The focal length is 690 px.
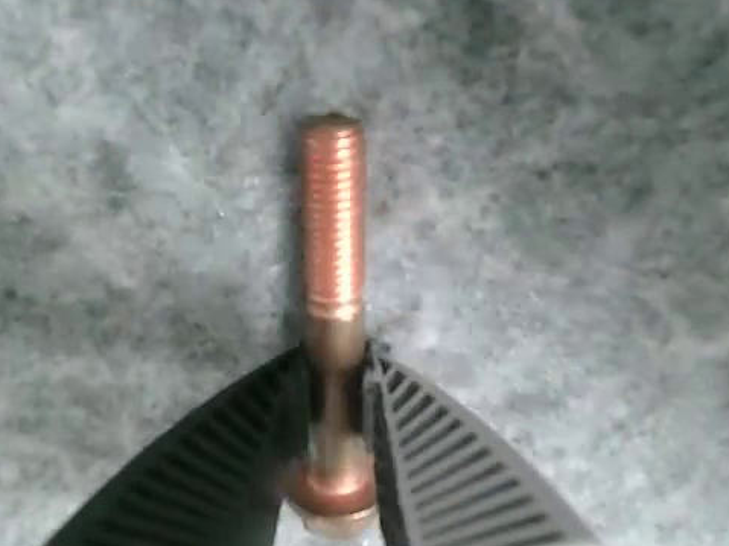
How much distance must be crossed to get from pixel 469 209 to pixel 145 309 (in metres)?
0.06

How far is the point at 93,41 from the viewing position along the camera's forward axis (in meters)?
0.10

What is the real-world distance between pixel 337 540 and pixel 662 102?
11.0 centimetres

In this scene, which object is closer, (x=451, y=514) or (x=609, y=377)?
(x=451, y=514)

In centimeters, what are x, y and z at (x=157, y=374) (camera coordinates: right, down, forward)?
(-3.9, 1.9, 13.0)

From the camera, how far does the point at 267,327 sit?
12.4cm

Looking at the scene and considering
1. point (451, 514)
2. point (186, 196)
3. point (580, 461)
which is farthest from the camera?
point (580, 461)

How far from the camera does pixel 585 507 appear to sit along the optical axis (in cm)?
14.4

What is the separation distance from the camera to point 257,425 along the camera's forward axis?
10.7cm

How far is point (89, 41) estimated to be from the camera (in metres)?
0.10

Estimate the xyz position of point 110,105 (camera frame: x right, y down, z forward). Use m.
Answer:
(-0.039, -0.026, 0.104)

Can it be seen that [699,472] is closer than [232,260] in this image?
No

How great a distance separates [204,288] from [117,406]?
0.03 m

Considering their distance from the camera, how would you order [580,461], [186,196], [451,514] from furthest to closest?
[580,461]
[186,196]
[451,514]

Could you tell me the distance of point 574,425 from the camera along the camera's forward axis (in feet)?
0.44

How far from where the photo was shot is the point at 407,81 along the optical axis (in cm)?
10.1

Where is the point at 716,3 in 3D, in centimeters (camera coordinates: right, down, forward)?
(4.8, -3.7, 9.5)

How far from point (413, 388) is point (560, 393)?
3.2 cm

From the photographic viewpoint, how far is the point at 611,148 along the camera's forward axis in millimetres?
106

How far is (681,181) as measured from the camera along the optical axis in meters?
0.11

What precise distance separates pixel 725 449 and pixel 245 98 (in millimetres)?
112

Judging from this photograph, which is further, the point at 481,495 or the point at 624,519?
the point at 624,519
